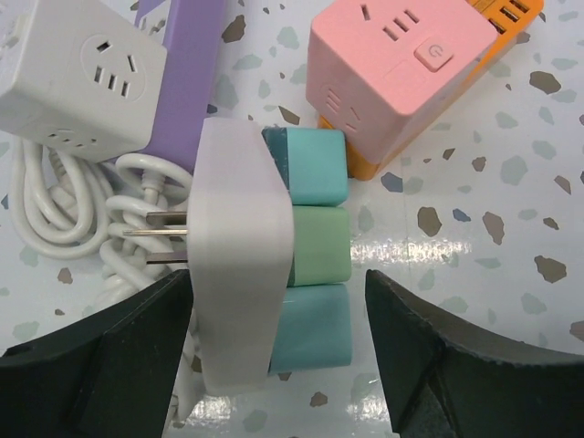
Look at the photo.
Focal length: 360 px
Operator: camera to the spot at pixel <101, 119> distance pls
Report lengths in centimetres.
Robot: Close to 15.9 cm.
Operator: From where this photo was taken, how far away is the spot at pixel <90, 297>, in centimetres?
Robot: Roughly 21.5 cm.
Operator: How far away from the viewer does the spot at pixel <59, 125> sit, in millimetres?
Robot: Roughly 161 mm.
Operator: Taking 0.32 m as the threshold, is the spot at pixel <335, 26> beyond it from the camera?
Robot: Nope.
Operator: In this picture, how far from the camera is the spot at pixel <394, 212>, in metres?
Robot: 0.223 m, roughly.
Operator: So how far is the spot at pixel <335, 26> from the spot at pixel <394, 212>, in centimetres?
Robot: Just about 11.6 cm.
